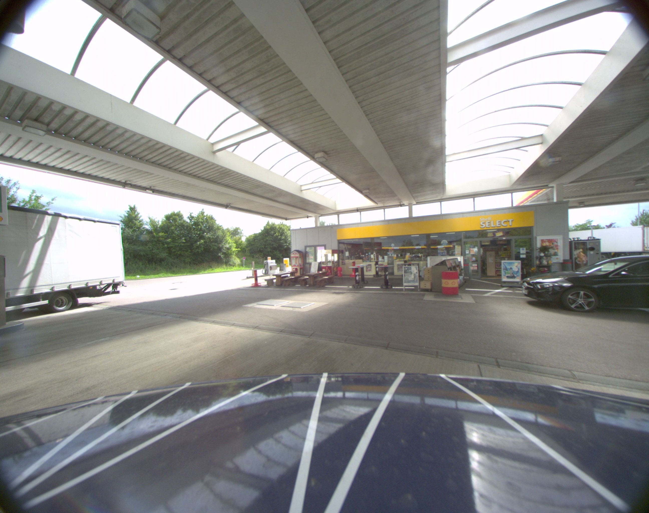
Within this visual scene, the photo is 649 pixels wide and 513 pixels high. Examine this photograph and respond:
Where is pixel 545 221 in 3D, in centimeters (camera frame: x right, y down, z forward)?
(1142, -195, 1183)

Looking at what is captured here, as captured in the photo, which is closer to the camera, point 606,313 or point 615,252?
point 606,313

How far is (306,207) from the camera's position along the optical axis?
15158 millimetres

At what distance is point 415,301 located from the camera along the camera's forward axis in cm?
838

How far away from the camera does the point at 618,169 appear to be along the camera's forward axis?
9612 millimetres

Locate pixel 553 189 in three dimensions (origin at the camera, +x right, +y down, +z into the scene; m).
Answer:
(12.02, -3.63, 12.02)

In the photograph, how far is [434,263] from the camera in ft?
44.2

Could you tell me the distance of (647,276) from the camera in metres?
6.19

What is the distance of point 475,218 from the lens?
1319cm

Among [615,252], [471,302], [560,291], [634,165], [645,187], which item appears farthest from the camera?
[615,252]

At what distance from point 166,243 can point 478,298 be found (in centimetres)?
3216

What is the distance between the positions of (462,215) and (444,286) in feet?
23.0

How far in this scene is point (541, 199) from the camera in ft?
48.9

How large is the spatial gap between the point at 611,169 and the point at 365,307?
39.7ft

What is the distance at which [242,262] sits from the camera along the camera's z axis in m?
36.9

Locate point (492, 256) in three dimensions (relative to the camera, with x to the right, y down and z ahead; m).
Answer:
(10.71, -0.14, 14.61)

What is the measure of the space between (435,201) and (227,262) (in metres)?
30.0

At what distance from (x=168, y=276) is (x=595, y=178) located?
33.6m

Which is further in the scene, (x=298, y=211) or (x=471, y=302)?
(x=298, y=211)

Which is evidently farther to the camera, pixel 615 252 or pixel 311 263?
pixel 615 252

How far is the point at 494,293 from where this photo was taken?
9488 millimetres

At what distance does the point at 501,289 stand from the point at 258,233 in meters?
38.5

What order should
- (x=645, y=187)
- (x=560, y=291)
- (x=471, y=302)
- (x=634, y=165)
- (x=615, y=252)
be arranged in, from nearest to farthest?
(x=560, y=291) < (x=471, y=302) < (x=634, y=165) < (x=645, y=187) < (x=615, y=252)
